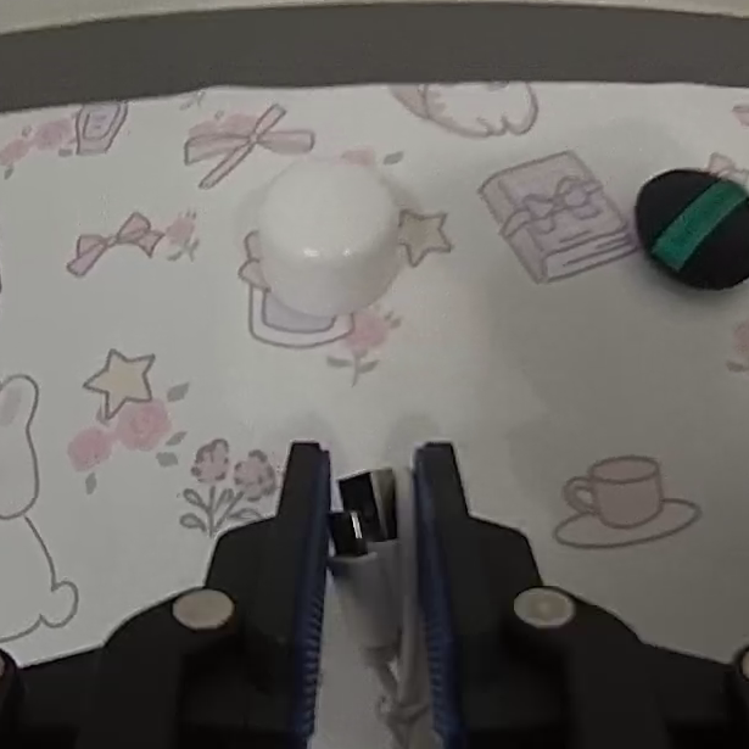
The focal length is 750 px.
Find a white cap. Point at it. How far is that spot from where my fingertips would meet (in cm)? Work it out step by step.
Where the fingertips would meet: pixel (370, 465), depth ≈ 13.1 cm
White cap: pixel (329, 221), depth ≈ 17.7 cm
Ahead = object depth - fingertip depth = 17.7 - 13.1 = 4.6 cm
Right of the fingertips ≈ -1.0 cm
Down from the fingertips ≈ -4.7 cm
Distance = sqrt(ahead^2 + right^2 + down^2) = sqrt(4.6^2 + (-1.0)^2 + (-4.7)^2) = 6.7 cm
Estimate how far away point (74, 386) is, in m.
0.178
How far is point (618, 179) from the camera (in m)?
0.217
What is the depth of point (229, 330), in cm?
18.7
